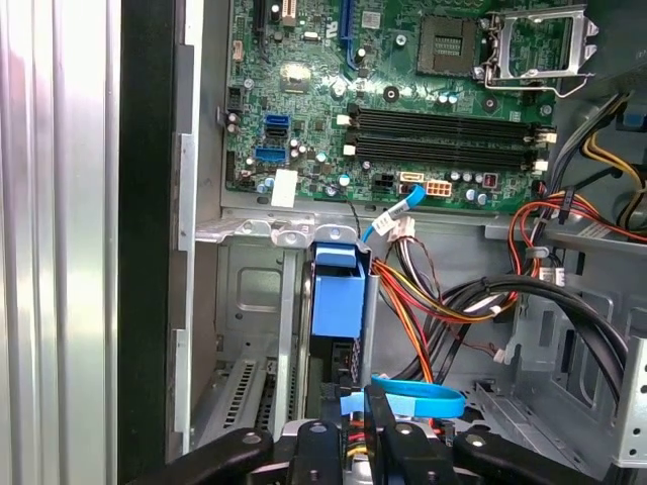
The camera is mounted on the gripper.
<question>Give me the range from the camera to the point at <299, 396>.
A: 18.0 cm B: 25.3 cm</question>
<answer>A</answer>
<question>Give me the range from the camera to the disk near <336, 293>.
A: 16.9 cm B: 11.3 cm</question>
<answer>A</answer>
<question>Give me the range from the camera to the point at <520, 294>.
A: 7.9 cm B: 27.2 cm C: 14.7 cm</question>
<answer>B</answer>
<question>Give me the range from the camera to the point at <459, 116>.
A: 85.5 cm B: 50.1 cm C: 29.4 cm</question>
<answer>C</answer>
